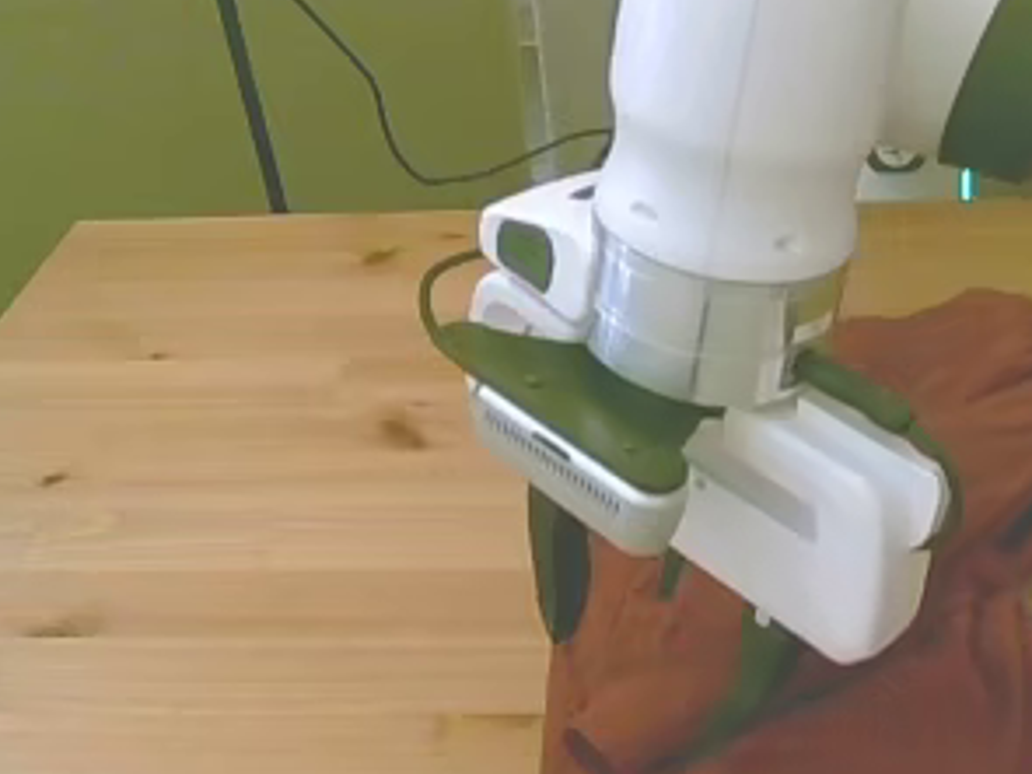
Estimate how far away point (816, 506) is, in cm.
44.6
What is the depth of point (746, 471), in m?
0.467
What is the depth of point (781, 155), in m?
0.402
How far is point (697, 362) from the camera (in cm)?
43.9
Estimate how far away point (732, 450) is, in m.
0.469
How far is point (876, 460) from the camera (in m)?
0.440
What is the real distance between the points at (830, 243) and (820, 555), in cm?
10.2
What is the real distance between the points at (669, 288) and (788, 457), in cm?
6.9
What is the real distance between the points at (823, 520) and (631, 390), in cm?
7.9
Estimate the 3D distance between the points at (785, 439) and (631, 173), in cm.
9.9
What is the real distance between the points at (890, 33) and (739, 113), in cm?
5.1
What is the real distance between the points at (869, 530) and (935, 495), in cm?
2.4
